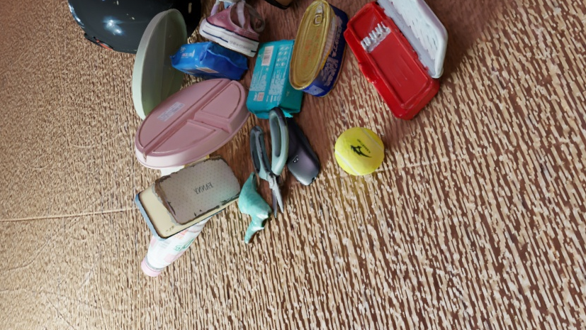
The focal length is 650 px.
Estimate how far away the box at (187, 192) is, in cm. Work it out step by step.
Edge pixels: (143, 217), (233, 172)
True span across the line of sight: about 15.9 cm
Apparent span = sqrt((233 - 143)^2 + (217 - 172)^2) = 101 px
Distance = focal length * true span / apparent span = 650 * 15.9 / 101 = 102.3 cm
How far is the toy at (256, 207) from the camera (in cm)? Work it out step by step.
Edge pixels: (253, 172), (245, 243)
True span across the line of sight: about 11.2 cm
Apparent span = sqrt((253 - 245)^2 + (243 - 172)^2) = 71 px
Distance = focal length * true span / apparent span = 650 * 11.2 / 71 = 102.5 cm
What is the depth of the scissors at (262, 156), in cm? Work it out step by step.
Edge pixels: (274, 108), (274, 214)
True span across the line of sight: about 16.5 cm
Apparent span = 214 - 108 = 106 px
Distance = focal length * true span / apparent span = 650 * 16.5 / 106 = 101.2 cm
